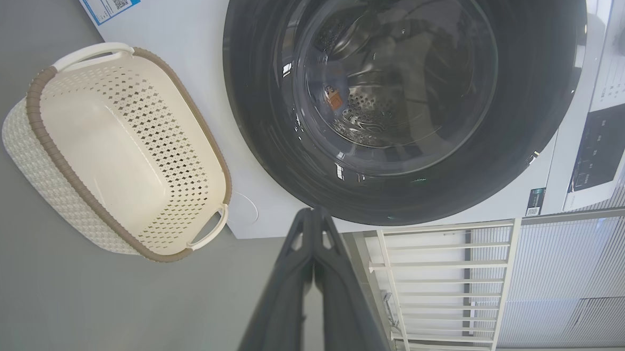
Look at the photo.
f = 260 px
Of the two, the spot at (508, 84) and the spot at (409, 250), which is closest to the camera?
[1] the spot at (409, 250)
[2] the spot at (508, 84)

2

Let me know the depth of the spot at (162, 309).
[1] 0.285 m
[2] 0.464 m

2

Identify whichever of the spot at (454, 290) and the spot at (351, 7) lies farther from the camera.
[1] the spot at (351, 7)
[2] the spot at (454, 290)

2

So how far is the spot at (162, 309) from the spot at (508, 84)?
[1] 0.441 m
[2] 0.648 m
[3] 0.953 m
[4] 0.300 m

2

